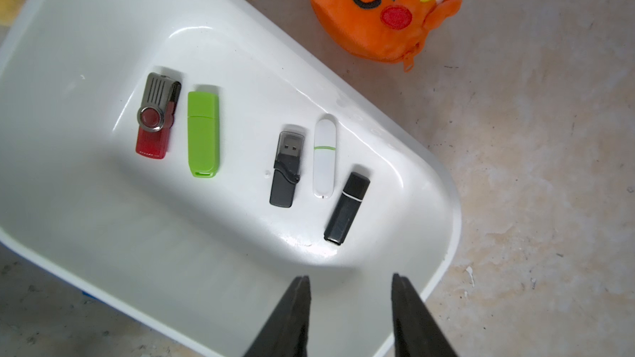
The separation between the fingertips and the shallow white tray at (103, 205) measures 18 centimetres.
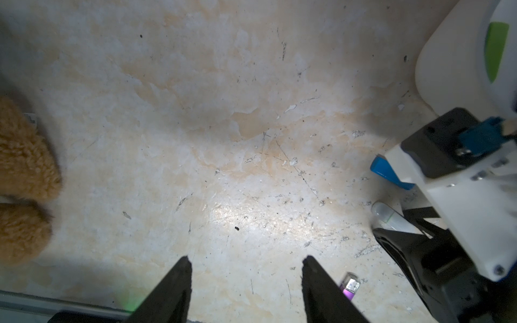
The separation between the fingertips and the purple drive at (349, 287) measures 20 centimetres.
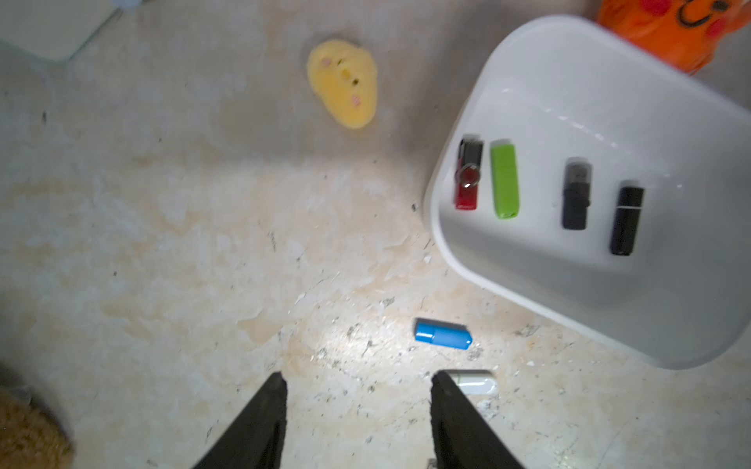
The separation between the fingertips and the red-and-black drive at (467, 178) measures 18 centimetres.
